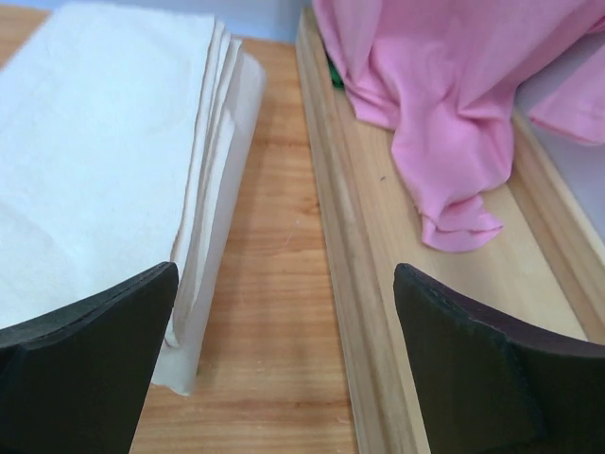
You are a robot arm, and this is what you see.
distance camera point <274, 347>
Approx. 267 millimetres.
How far away does point <25, 124> sit from the point where this was shot?
Approx. 258 millimetres.
Compute the depth of point <493, 155> in camera coordinates.
Approx. 400 millimetres.
Which of these is closer to the viewer: point <72, 268> or point <560, 165>?
Point <72, 268>.
Let me know the depth of point <485, 22>.
Approx. 356 millimetres.
Let me know the depth of point <590, 240>.
Approx. 323 millimetres.
What is the Euclidean distance between point <274, 347> and point <590, 240>?
Approx. 291 millimetres.
